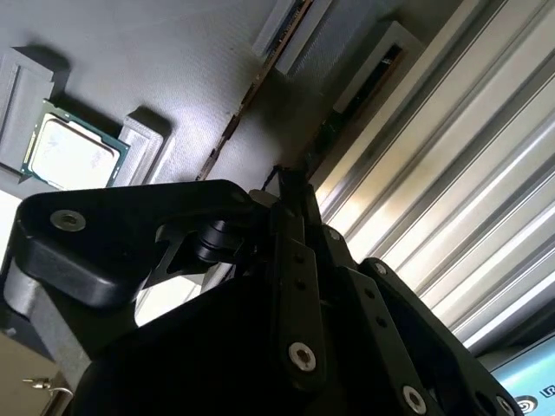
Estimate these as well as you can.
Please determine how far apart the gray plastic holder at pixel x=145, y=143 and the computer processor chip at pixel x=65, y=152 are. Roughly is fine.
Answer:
0.03 m
